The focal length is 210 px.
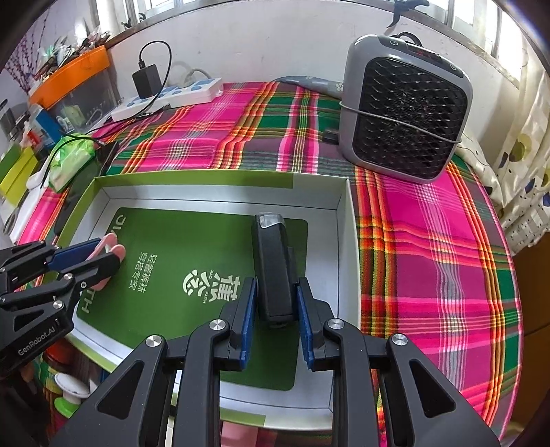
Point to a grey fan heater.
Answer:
[406,113]

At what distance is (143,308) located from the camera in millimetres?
121

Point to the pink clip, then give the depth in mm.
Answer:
[110,246], 135 mm

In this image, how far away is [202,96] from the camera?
287 millimetres

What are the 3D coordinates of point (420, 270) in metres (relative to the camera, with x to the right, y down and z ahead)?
(0.110, 0.030, 0.129)

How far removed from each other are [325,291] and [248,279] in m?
0.050

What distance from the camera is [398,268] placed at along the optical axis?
0.435ft

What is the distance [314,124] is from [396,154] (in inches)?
4.80

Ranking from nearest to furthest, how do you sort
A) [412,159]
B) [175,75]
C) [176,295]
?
[176,295] → [412,159] → [175,75]

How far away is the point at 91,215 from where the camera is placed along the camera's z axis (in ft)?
0.513

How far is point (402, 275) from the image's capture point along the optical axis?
0.423 feet

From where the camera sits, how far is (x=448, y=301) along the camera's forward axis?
0.114 m

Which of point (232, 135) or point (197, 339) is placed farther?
point (232, 135)

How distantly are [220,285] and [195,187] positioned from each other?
78 millimetres

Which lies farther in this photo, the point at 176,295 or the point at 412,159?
the point at 412,159

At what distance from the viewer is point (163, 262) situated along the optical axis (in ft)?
0.460

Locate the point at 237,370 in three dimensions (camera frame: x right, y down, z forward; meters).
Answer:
(-0.013, 0.051, 0.065)

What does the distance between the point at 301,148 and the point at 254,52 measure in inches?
11.80

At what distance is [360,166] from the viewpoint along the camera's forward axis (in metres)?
0.186
